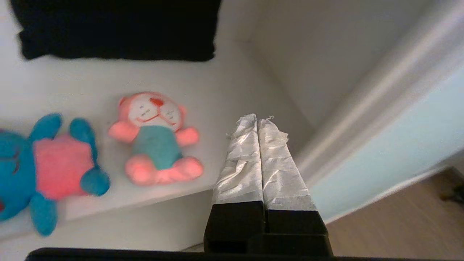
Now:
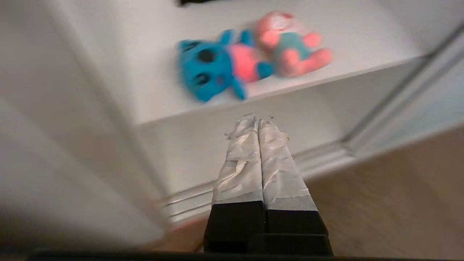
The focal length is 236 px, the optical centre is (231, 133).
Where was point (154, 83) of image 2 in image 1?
out of view
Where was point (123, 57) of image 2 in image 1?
out of view
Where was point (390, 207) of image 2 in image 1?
out of view
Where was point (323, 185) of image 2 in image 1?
out of view
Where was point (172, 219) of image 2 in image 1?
out of view
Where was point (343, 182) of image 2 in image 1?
out of view
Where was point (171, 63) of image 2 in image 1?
out of view
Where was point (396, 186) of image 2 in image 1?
out of view
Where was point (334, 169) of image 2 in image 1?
out of view
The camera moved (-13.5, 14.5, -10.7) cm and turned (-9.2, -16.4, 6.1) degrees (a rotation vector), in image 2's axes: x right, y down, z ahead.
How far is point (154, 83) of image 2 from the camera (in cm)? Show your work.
Match in image 1: out of view, so can't triangulate
Depth by eye ≈ 48.0 cm
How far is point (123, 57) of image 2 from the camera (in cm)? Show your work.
Match in image 1: out of view, so can't triangulate
Depth by eye ≈ 50.8 cm
